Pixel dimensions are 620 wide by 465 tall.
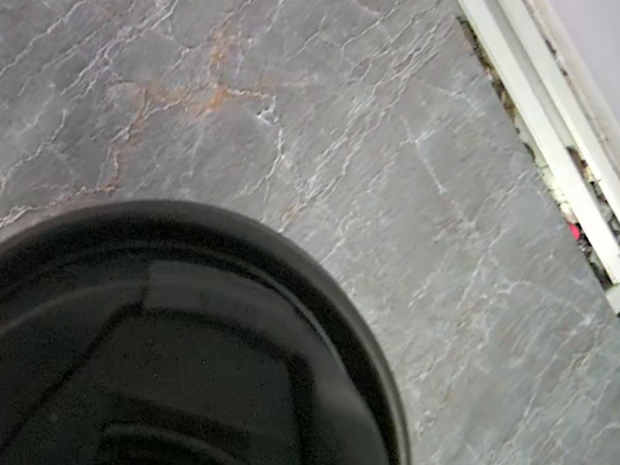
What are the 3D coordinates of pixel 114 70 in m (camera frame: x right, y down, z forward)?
(-0.070, -0.055, 0.216)

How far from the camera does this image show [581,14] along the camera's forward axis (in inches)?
12.18

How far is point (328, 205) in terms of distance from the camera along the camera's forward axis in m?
0.25

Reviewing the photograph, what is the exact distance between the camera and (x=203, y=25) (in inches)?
8.99

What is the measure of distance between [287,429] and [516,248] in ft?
0.66

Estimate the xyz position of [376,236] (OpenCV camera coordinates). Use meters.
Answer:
(0.022, 0.001, 0.254)

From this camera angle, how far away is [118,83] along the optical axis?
0.712ft

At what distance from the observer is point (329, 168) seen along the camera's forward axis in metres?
0.25

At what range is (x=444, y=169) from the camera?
0.867ft

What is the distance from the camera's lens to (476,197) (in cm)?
26.9

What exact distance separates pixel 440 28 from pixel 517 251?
0.09m

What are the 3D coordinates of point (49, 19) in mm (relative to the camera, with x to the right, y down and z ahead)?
(-91, -71, 207)

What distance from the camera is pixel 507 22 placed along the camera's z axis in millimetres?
312

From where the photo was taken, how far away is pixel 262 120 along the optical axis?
0.24 meters

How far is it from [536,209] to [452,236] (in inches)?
1.44
